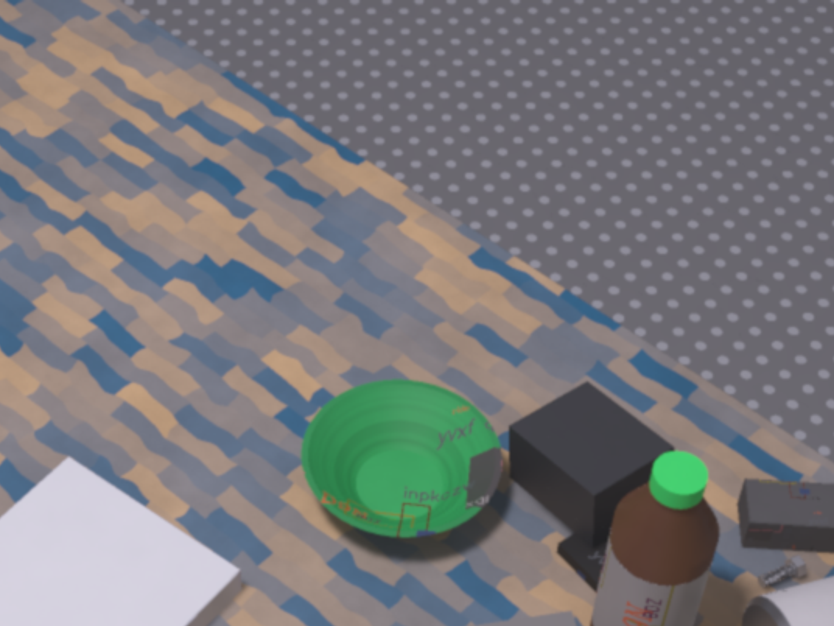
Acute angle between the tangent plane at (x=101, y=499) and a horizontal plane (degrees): 0°
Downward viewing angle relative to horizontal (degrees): 47°
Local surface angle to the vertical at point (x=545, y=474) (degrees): 0°
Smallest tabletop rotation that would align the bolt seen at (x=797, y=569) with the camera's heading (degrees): 58°
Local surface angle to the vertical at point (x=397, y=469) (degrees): 90°
